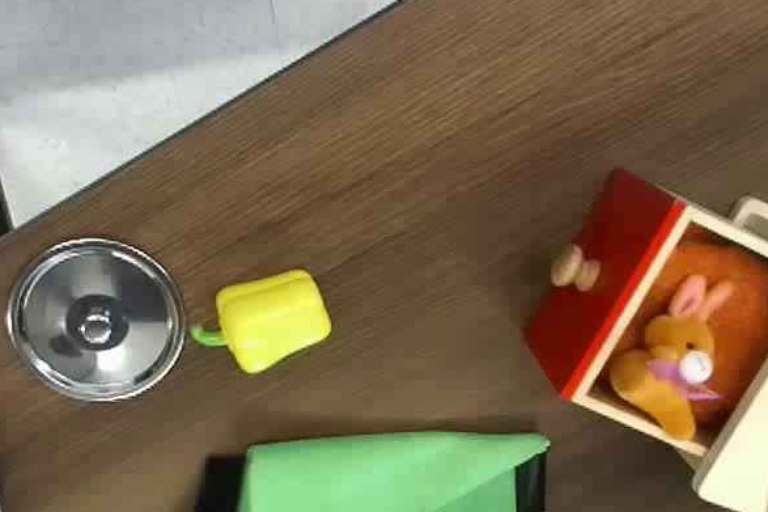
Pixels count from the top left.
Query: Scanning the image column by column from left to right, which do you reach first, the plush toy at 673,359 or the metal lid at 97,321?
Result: The metal lid
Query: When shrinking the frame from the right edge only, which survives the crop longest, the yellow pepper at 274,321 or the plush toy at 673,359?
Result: The yellow pepper
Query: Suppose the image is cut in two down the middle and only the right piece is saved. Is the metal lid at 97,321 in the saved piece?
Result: No
